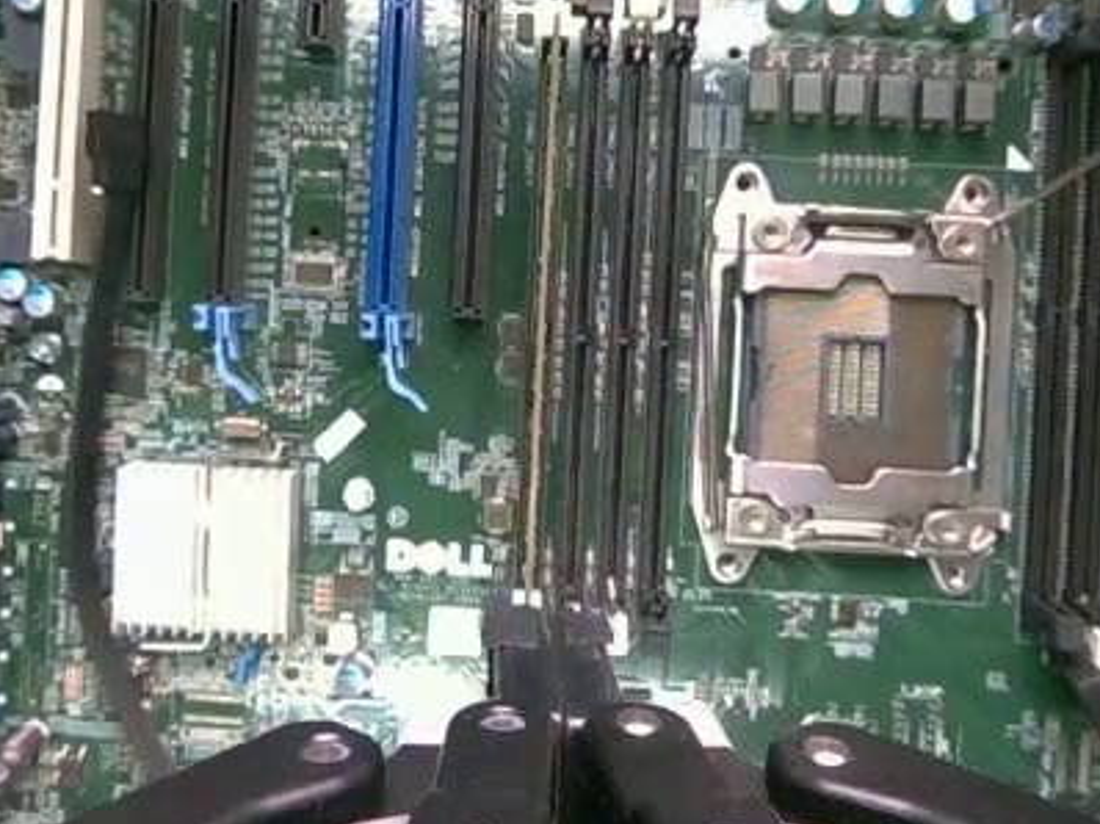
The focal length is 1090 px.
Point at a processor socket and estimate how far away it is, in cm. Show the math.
Location: (858, 327)
Endpoints: (846, 551), (863, 209)
Span in pixels = √((863 − 846)² + (551 − 209)²) = 342 px
Real span ≈ 8.4 cm
Distance from the camera = focal length × real span / span in pixels = 1090 × 8.4 / 342 = 26.8 cm
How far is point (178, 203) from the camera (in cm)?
27.8
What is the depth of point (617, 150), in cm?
27.1
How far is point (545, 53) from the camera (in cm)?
27.2
